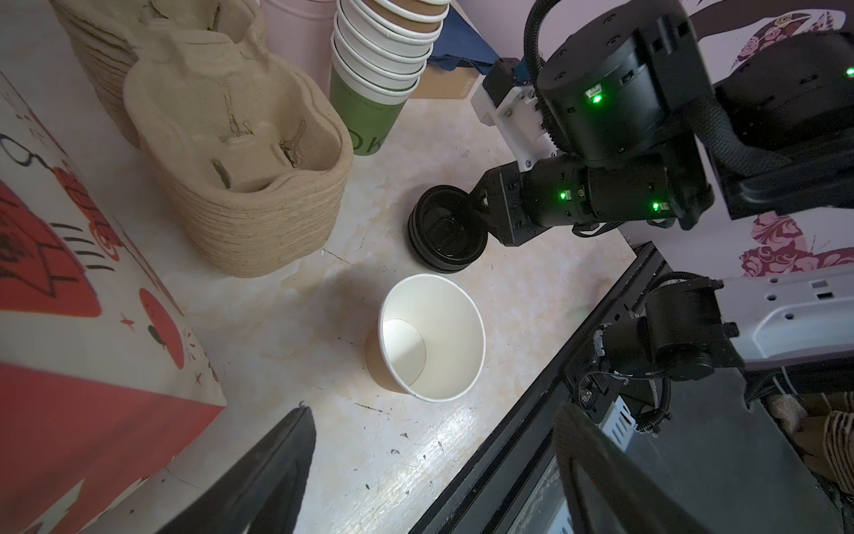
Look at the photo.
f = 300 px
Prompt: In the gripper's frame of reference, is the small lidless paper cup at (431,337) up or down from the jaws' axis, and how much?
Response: 11.3 cm down.

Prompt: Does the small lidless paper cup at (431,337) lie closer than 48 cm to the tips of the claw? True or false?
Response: True.

